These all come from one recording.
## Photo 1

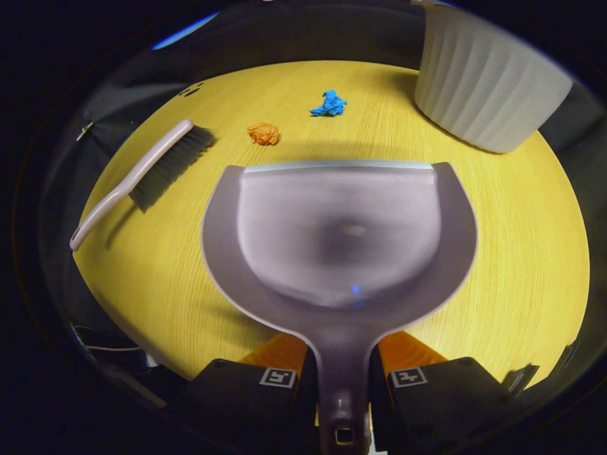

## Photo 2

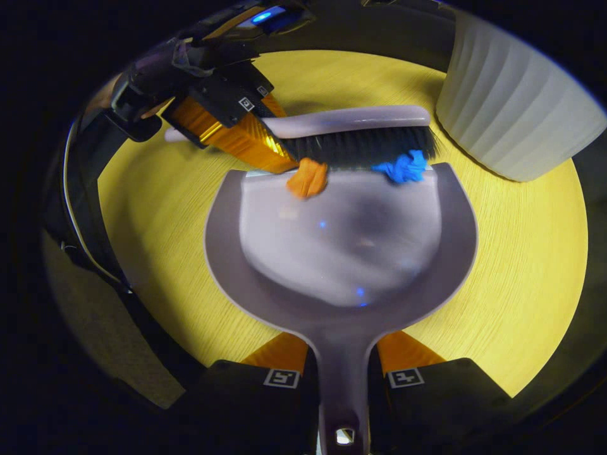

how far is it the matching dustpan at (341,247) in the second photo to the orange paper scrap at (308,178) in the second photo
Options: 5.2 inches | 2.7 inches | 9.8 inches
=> 2.7 inches
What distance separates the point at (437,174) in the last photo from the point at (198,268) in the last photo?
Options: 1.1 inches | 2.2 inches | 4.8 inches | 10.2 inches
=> 10.2 inches
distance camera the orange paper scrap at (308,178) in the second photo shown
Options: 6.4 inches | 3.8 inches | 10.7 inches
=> 6.4 inches
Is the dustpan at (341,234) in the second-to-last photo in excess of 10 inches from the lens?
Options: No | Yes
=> No
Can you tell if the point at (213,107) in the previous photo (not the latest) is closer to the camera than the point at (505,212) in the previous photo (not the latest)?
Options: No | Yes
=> No
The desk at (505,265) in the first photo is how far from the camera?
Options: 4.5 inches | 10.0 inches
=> 4.5 inches
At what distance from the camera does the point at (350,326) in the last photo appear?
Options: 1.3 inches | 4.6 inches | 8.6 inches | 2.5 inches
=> 4.6 inches
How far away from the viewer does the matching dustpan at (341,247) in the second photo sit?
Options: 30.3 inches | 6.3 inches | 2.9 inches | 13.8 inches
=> 6.3 inches
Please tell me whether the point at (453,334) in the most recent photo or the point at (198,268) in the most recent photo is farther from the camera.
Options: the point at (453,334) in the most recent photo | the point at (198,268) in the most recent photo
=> the point at (198,268) in the most recent photo
